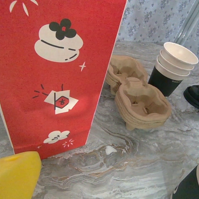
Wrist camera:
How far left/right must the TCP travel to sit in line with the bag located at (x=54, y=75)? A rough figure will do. In the left-right direction, the bag located at (x=54, y=75) is displaced from the claw by 7 cm to the left.
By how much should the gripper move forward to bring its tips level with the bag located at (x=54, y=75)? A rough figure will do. Moving straight along its axis, the tool tip reaches the level of the bag located at (x=54, y=75) after 9 cm.
